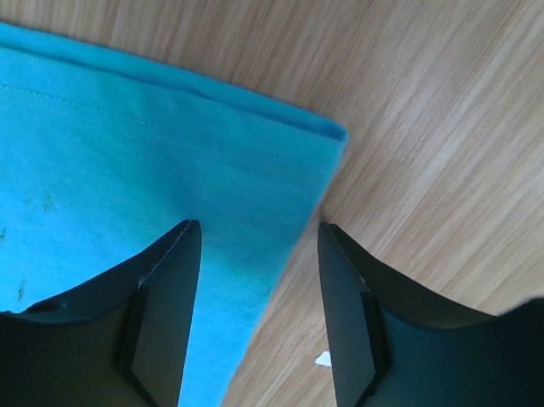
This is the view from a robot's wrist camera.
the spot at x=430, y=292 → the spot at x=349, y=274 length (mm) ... 18
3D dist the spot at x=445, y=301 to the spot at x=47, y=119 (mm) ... 127
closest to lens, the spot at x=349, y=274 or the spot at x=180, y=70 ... spot at x=349, y=274
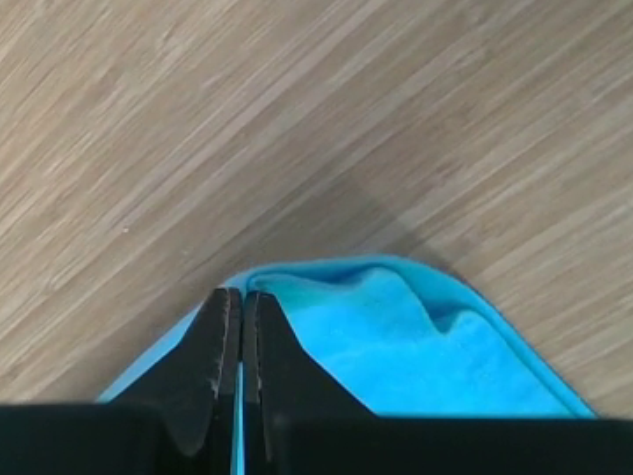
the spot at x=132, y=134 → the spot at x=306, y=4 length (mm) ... 81
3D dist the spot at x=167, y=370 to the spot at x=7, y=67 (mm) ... 215
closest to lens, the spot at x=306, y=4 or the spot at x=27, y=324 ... spot at x=306, y=4
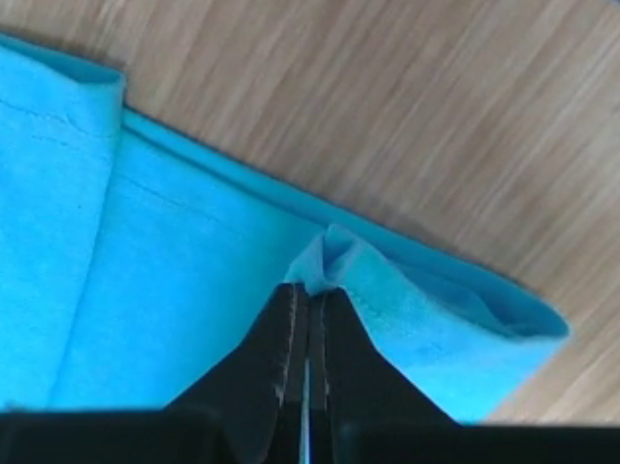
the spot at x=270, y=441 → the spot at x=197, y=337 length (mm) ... 153
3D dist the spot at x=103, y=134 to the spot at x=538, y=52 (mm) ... 106
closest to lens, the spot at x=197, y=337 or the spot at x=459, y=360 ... spot at x=459, y=360
